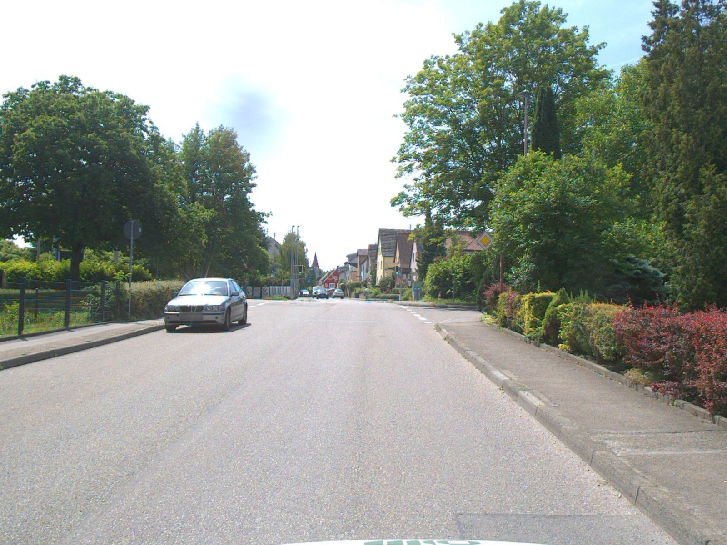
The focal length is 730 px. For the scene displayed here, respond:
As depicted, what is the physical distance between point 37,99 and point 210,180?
108ft

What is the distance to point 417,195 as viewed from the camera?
1716 inches

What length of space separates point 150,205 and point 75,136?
408 centimetres

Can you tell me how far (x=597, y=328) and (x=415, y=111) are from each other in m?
35.2

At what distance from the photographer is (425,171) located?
147 ft

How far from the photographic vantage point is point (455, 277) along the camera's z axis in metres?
50.6

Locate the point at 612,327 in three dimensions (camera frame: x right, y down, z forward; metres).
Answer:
(3.49, 0.74, 10.21)

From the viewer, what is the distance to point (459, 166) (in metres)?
42.6

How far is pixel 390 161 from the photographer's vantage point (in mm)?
43136

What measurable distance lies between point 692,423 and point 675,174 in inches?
739

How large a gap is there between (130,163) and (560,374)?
26.9 metres

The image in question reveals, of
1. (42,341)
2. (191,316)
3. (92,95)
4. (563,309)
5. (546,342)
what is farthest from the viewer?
(92,95)

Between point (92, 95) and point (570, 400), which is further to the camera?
point (92, 95)

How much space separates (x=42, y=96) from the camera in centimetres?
3250

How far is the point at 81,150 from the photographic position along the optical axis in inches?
1219

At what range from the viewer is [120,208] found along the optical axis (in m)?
34.5

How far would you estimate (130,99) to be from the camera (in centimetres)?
3453

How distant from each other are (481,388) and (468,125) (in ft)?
114

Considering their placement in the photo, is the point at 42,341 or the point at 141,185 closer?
the point at 42,341

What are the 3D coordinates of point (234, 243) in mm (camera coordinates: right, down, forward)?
(-11657, -2523, 66703)

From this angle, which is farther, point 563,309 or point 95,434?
point 563,309

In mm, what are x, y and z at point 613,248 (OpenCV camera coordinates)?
(5726, -524, 16668)

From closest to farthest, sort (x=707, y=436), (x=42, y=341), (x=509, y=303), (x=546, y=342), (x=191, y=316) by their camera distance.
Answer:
(x=707, y=436)
(x=546, y=342)
(x=42, y=341)
(x=509, y=303)
(x=191, y=316)
